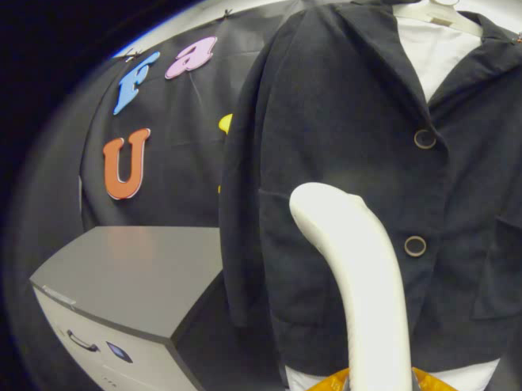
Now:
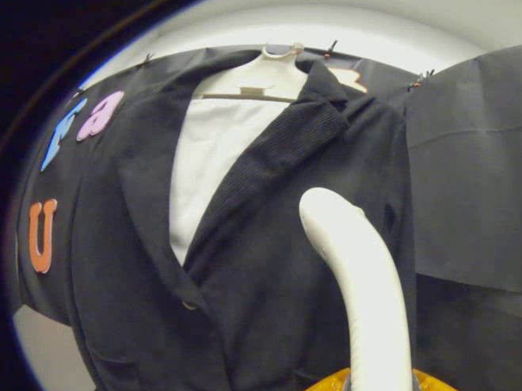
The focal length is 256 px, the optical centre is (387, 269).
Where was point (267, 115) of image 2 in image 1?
[473, 40]
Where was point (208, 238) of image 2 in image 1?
[456, 98]
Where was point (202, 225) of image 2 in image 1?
[451, 88]
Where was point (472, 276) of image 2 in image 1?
out of view
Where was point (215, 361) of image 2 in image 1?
[443, 190]
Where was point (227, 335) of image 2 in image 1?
[460, 169]
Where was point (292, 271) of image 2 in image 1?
[510, 135]
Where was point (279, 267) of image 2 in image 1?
[502, 129]
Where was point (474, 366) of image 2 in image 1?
out of view
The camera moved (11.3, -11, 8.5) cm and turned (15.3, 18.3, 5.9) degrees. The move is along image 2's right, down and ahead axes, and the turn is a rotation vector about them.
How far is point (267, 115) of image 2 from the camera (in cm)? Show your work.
Match in image 1: (473, 40)
Lens distortion: too large to triangulate
Depth ≈ 16.7 cm
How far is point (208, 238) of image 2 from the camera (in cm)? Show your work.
Match in image 1: (456, 98)
Lens distortion: too large to triangulate
Depth ≈ 15.4 cm
